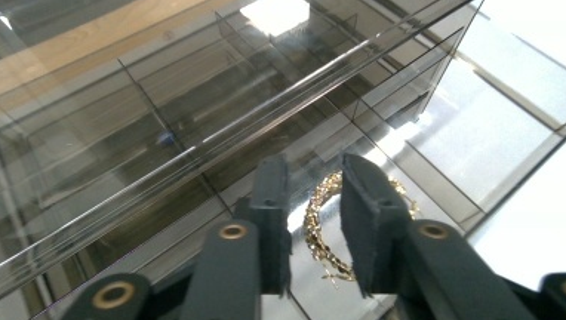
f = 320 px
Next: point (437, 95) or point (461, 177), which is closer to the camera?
Of point (461, 177) and point (437, 95), the one nearer the lens is point (461, 177).
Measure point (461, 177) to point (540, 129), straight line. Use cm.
The distance separating point (461, 177) and point (540, 129) is roughly 7.7 centimeters.
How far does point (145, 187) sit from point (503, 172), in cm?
Between point (503, 172) and point (145, 187), the distance is 22.5 centimeters.
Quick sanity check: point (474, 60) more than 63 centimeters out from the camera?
no
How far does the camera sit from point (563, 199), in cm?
Point (563, 199) lies at roughly 20.8 centimeters from the camera.
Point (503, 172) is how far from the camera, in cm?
By my estimate, point (503, 172) is 21.8 centimeters from the camera.
